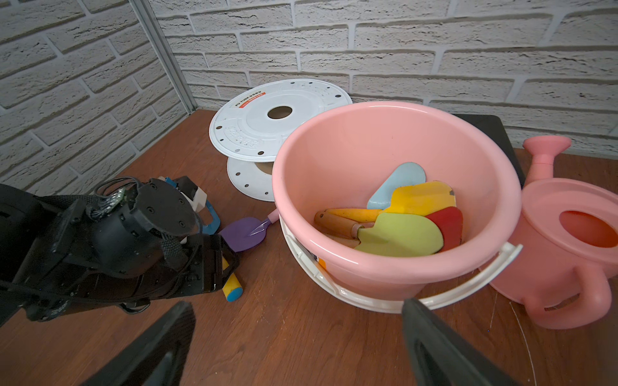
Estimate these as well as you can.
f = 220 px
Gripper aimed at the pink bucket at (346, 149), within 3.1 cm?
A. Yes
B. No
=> B
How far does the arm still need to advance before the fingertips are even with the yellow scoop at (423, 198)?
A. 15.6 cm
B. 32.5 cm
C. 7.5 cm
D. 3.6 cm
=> A
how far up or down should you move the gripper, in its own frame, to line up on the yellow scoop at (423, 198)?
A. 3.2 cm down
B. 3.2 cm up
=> A
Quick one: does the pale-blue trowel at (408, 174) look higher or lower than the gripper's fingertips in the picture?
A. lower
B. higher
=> B
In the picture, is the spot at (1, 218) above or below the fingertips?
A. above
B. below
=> A
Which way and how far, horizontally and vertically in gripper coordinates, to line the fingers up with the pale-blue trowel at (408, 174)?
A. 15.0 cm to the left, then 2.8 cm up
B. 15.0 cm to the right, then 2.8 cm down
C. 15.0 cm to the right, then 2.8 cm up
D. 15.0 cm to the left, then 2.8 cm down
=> B
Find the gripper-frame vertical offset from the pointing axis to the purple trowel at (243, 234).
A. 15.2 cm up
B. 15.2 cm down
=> B
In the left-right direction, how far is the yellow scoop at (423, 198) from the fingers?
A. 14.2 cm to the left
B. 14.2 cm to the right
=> B
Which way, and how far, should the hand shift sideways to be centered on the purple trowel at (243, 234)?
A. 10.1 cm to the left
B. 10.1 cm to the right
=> A
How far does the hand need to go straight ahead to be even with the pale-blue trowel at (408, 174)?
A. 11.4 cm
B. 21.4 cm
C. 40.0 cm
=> B
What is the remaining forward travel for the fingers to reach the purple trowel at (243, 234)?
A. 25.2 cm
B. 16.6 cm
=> A
